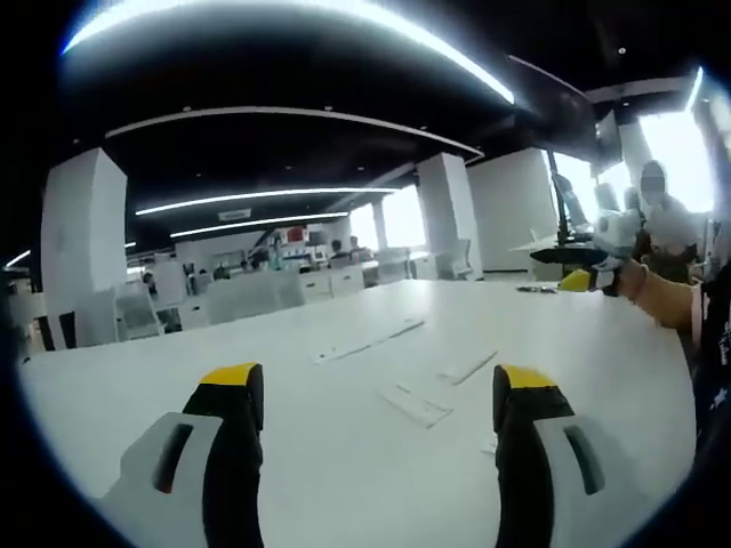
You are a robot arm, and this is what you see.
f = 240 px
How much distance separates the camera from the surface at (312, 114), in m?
2.80

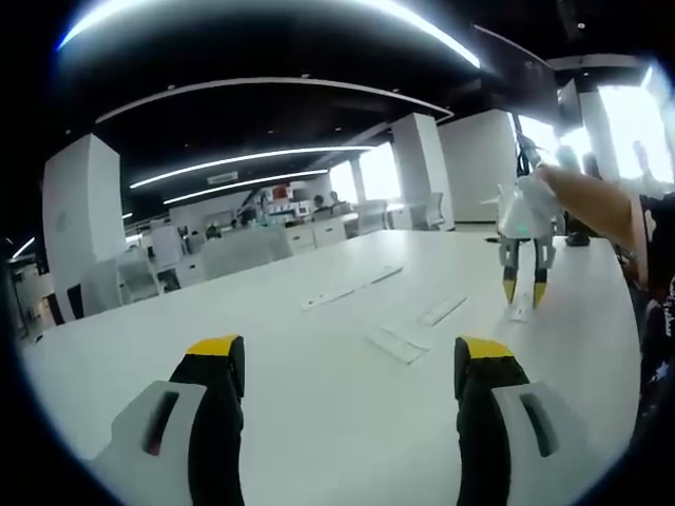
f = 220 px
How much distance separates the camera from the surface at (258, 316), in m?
0.45

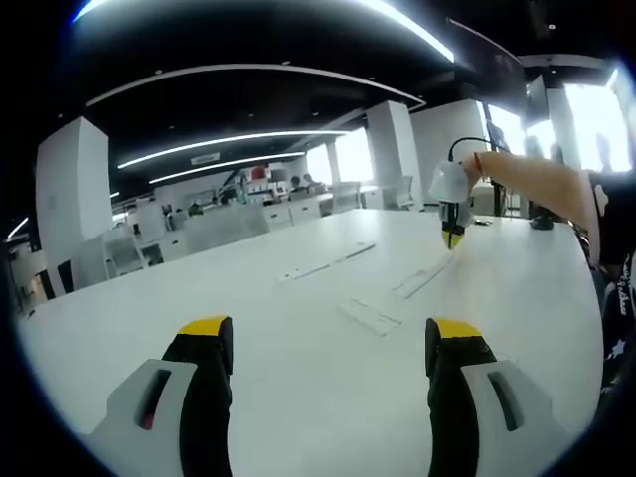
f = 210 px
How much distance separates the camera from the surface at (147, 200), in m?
4.07

